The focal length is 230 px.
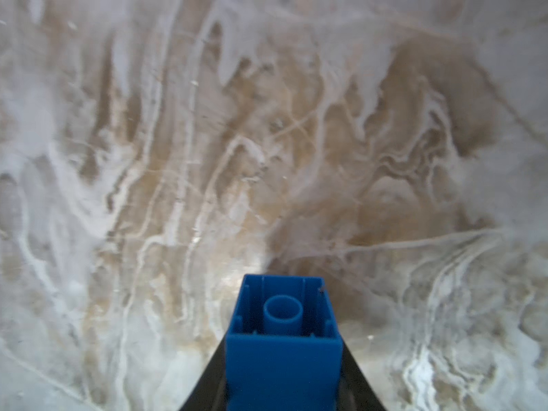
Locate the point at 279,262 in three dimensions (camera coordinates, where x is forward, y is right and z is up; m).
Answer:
(0.106, 0.003, -0.024)

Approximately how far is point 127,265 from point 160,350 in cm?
5.0

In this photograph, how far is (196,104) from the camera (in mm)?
99

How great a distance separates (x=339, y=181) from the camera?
0.092 meters

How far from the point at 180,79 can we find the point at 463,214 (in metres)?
0.123

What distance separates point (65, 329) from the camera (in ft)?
0.491

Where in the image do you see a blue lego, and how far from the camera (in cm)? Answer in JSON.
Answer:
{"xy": [283, 348], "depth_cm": 6.4}

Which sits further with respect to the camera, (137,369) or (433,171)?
(137,369)

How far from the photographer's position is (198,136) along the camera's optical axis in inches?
4.00

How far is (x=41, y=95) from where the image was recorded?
0.380 ft

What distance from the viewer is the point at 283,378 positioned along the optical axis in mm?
66

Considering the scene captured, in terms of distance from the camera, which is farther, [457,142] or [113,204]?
[113,204]

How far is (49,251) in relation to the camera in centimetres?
13.8

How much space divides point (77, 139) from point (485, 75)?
0.172m

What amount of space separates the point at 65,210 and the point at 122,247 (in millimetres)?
37

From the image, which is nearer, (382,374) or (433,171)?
(433,171)

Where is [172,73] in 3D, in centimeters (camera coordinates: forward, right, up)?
(9.8, -4.2, 5.2)

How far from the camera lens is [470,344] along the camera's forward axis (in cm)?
9.3
